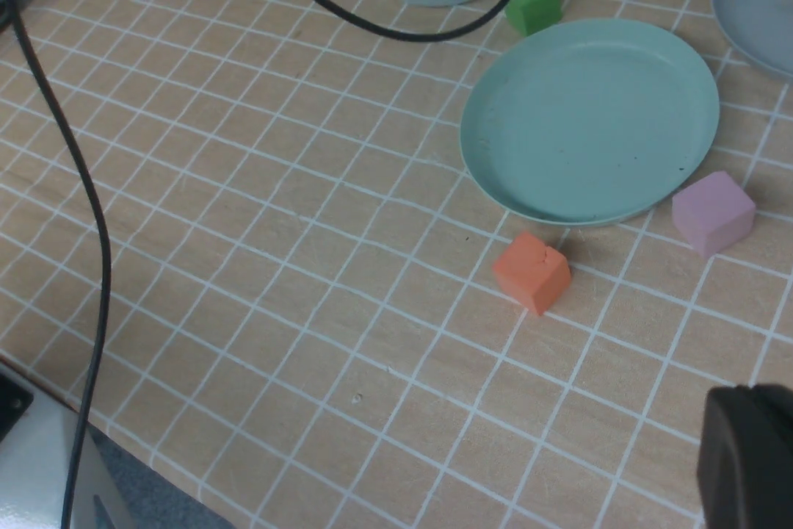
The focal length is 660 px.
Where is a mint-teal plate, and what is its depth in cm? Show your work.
Position in the image: (589, 123)
Opposite edges: (461, 122), (717, 122)
Size in pixels = 717 - 461 = 256 px
True size ~ 18.8 cm
Distance = focal length * true size / size in pixels = 660 * 18.8 / 256 = 48.5 cm
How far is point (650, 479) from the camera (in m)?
0.383
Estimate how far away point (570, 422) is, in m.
0.409
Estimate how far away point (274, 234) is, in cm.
53.1
